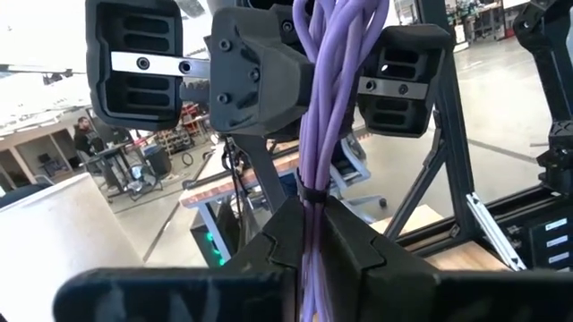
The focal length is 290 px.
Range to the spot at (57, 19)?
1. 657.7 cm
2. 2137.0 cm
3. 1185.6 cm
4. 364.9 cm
4
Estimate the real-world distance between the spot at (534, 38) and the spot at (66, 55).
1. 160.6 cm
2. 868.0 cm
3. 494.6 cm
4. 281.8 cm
3
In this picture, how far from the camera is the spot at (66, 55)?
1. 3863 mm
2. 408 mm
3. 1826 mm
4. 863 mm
1
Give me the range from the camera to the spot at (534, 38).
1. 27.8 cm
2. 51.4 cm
2
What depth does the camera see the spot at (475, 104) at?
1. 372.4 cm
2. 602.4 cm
1
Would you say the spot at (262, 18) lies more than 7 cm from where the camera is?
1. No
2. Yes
2
